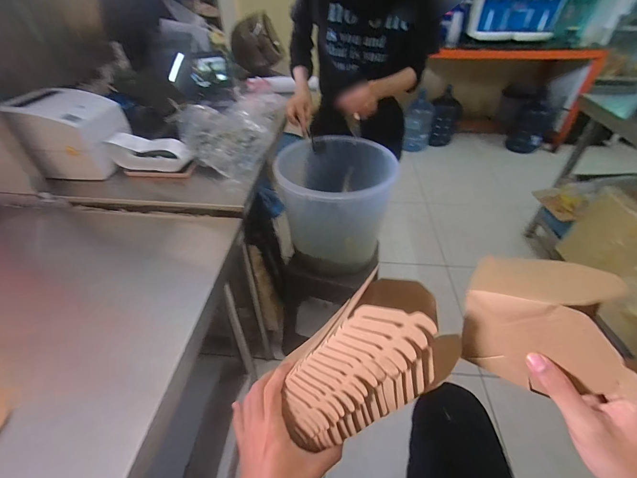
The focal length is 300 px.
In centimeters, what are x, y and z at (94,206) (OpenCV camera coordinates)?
(-52.3, -7.5, 69.9)

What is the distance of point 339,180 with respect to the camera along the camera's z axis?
108.9cm

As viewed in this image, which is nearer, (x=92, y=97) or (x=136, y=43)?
(x=92, y=97)

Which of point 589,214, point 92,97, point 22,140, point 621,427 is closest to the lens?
point 621,427

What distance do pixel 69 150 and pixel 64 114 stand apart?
79 millimetres

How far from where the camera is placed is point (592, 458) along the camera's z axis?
0.788ft

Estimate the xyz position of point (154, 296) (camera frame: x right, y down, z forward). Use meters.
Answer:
(-0.423, 0.147, 0.771)

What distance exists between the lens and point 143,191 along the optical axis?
88.5cm

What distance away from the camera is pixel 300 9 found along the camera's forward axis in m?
0.894

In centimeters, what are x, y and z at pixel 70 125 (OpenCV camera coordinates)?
(-54.0, -24.6, 65.1)

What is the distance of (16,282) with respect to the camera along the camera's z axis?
2.715 feet

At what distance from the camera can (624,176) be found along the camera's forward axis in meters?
1.373

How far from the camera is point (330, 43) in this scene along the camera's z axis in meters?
0.840

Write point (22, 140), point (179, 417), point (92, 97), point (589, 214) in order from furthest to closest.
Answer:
point (589, 214) → point (179, 417) → point (92, 97) → point (22, 140)

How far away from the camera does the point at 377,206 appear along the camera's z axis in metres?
0.826

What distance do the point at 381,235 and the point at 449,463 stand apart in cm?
126.9

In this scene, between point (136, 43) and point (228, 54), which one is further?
point (228, 54)

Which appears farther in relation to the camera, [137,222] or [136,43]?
[136,43]

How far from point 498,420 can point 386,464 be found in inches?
16.75

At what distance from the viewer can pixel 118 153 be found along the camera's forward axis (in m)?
0.755

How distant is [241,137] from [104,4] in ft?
3.568

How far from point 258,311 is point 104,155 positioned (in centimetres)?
63.1

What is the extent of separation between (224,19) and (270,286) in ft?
4.899
